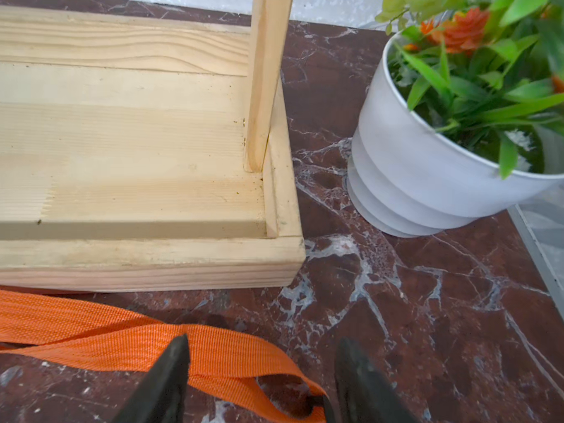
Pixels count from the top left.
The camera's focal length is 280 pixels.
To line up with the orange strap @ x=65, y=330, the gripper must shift left.
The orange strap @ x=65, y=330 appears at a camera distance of 16.8 cm.
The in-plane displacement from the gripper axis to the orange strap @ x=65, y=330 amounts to 11.9 cm left and 5.9 cm down.
